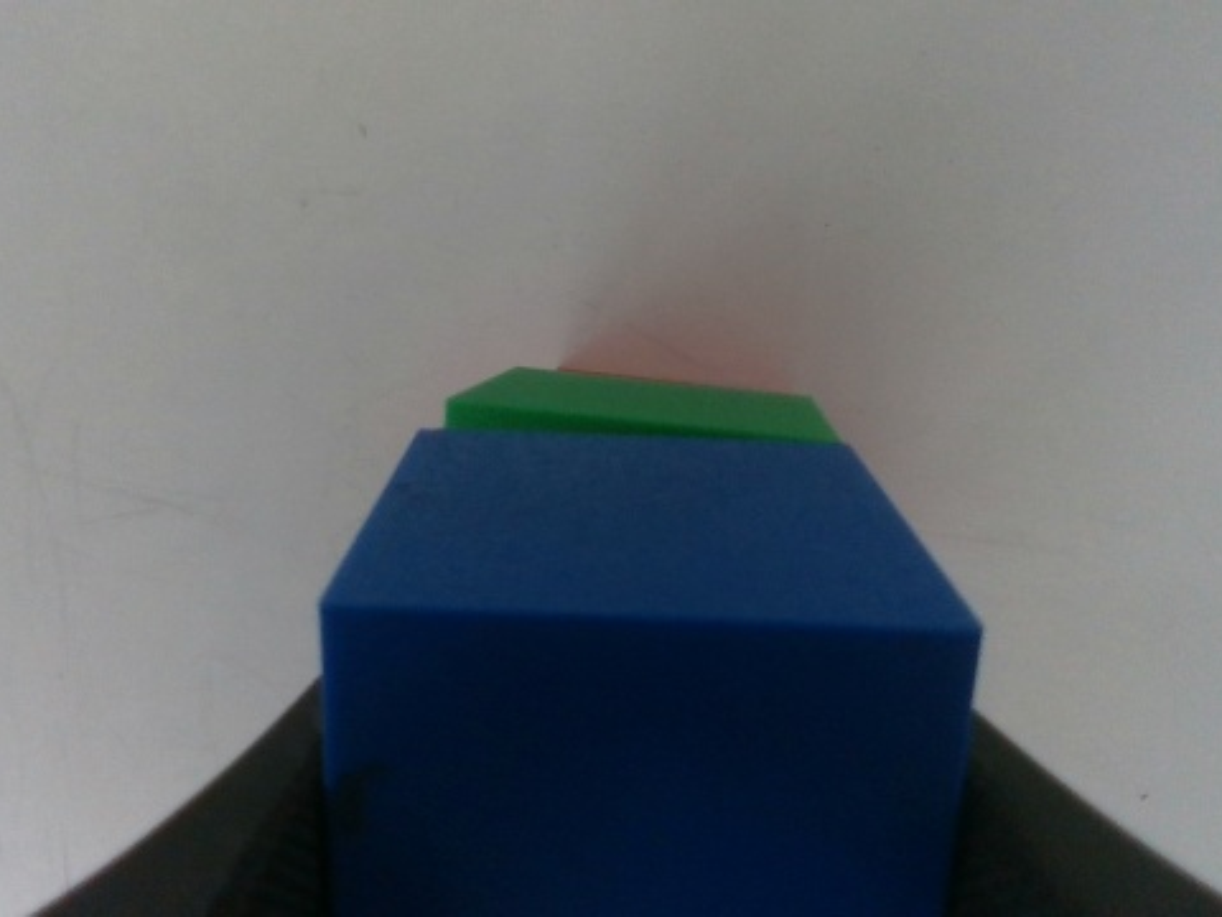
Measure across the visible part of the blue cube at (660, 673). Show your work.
Physical size ≈ 5.2 cm
Opposite edges: (324, 673), (973, 673)
Apparent size = 973 - 324 = 649 px
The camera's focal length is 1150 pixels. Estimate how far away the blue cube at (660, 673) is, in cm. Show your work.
Distance from the camera = focal length × physical size / apparent size = 1150 × 5.2 / 649 = 9.2 cm
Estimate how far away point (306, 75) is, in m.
0.237
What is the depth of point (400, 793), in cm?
9.6
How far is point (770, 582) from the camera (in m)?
0.101
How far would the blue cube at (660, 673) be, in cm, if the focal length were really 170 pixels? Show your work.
Distance from the camera = focal length × physical size / apparent size = 170 × 5.2 / 649 = 1.4 cm
